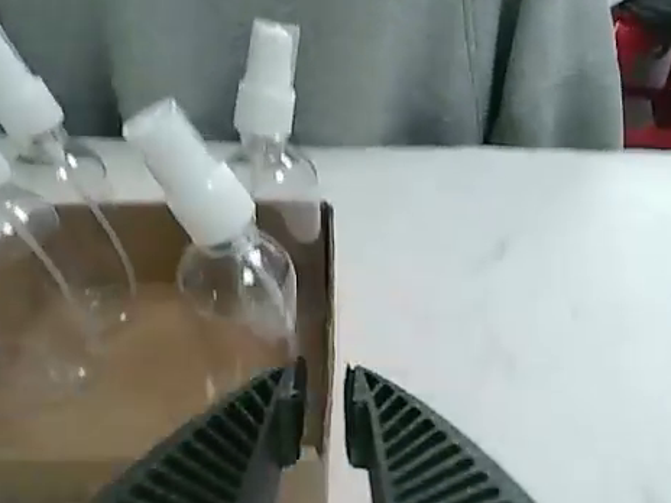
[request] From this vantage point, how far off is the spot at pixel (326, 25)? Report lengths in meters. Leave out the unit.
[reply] 0.472
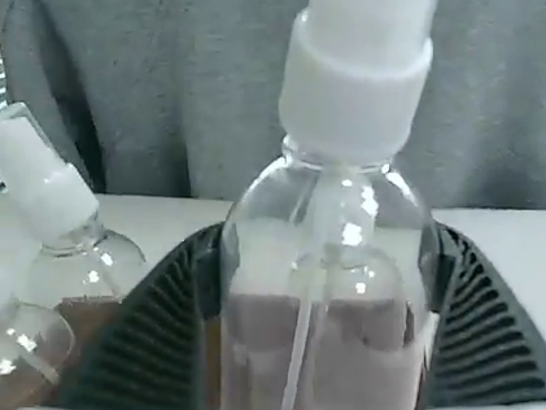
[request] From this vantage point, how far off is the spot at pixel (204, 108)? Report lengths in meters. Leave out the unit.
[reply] 0.442
